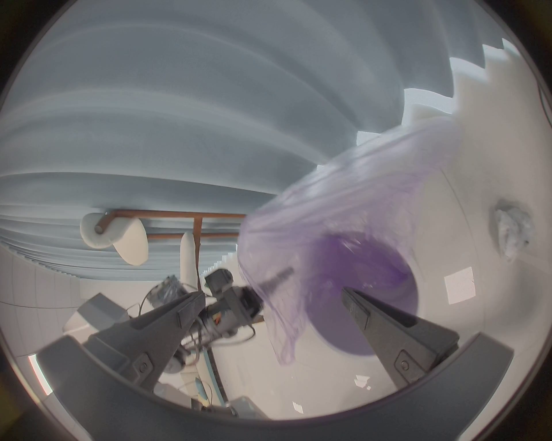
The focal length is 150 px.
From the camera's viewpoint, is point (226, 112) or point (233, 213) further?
point (233, 213)

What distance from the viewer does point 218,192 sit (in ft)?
1.571

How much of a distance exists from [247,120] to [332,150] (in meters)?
0.217

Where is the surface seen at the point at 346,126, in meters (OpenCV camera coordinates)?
(0.185, -0.249, 0.324)

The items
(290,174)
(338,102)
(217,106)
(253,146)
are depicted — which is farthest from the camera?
(290,174)

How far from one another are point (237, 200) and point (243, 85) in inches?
15.06

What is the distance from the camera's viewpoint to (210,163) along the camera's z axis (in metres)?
0.319

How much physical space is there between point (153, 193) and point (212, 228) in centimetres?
44.3

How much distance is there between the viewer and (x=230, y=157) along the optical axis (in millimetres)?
339

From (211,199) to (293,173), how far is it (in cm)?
28.2

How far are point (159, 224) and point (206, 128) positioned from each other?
21.17 inches

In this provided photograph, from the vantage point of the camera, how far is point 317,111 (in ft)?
0.843

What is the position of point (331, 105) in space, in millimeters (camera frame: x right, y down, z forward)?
(128, -265, 273)

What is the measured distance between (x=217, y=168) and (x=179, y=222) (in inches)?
17.55

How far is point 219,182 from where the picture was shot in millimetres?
353

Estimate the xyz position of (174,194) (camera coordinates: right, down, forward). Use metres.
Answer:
(-0.309, -0.083, 0.398)

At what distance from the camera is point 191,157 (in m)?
0.290

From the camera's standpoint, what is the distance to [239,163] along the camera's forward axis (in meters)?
0.359

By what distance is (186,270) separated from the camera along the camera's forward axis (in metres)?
0.393

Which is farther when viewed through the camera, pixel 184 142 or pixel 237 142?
pixel 237 142

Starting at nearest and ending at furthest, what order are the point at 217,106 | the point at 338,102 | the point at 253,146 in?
the point at 217,106, the point at 338,102, the point at 253,146

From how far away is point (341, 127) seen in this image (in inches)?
12.35

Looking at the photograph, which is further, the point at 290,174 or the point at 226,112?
the point at 290,174
